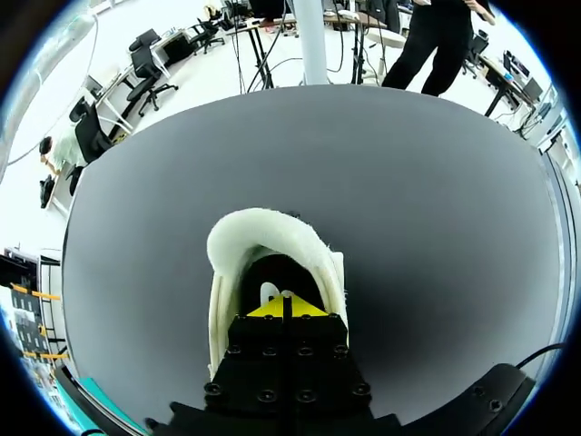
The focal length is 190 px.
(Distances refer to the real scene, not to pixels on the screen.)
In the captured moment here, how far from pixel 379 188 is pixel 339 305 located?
0.486ft

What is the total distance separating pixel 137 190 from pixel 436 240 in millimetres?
440

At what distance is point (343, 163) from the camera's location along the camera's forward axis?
204 millimetres

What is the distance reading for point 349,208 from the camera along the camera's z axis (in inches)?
7.40

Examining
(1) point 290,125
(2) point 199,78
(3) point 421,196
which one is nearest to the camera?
(3) point 421,196

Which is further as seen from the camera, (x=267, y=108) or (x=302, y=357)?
(x=267, y=108)

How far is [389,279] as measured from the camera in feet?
0.526

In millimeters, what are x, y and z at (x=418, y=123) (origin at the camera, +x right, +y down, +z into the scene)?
(193, -149, 209)

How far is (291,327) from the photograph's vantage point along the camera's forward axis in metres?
0.077

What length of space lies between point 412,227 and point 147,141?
0.480m

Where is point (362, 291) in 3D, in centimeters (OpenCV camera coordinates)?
(6.9, 6.4, 16.2)

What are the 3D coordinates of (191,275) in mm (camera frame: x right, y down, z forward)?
(-111, 60, 193)

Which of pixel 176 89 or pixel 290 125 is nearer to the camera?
pixel 290 125

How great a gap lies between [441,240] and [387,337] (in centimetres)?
11.8

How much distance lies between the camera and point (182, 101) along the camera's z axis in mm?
1640

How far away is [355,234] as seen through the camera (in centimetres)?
17.9

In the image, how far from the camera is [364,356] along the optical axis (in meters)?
0.140

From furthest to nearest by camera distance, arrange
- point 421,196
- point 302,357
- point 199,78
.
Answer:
point 199,78 → point 421,196 → point 302,357

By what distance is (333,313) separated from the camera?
3.35 inches

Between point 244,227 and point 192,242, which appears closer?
point 244,227

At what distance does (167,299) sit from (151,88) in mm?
2927

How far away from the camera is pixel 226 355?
0.061 meters

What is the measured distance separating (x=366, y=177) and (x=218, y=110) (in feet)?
0.868
